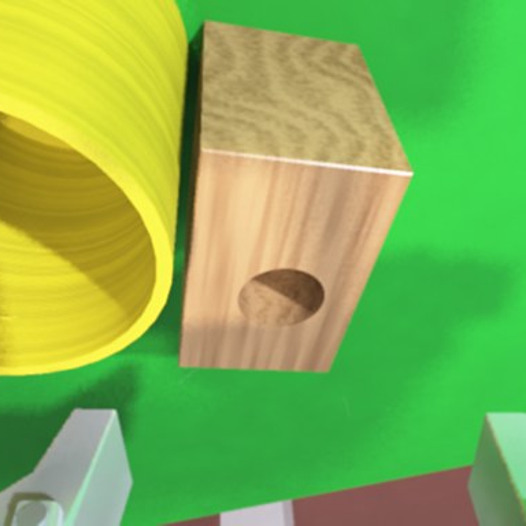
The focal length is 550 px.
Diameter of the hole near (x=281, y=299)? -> About 1.0 inches.
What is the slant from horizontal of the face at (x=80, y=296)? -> About 90 degrees.
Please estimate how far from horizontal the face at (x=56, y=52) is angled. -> About 90 degrees.
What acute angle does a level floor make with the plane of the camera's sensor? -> About 45 degrees.
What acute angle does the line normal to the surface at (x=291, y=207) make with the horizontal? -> About 90 degrees.
